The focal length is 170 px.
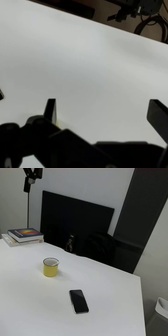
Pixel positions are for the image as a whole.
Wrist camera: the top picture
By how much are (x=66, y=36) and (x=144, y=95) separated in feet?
1.306

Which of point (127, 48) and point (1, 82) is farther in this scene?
point (127, 48)

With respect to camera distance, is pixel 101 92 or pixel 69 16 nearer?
pixel 69 16

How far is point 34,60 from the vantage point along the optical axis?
0.595m

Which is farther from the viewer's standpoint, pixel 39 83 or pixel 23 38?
pixel 39 83

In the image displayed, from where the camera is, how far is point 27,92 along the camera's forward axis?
0.619 meters

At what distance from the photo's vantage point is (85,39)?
2.015ft

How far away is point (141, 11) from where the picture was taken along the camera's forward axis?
2.082 ft

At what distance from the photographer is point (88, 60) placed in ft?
2.087

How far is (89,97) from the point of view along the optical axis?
0.677 metres

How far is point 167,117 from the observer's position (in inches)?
5.26

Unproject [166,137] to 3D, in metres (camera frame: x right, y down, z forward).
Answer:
(0.063, 0.041, 0.136)

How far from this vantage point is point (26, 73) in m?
0.600

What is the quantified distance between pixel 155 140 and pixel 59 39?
2.028ft

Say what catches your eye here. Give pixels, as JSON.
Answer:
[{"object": "mug", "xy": [58, 123]}]

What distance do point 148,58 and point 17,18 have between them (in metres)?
0.500

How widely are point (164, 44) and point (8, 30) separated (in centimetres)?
57.0

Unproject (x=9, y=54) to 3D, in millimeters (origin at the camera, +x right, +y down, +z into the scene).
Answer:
(-255, -102, 571)
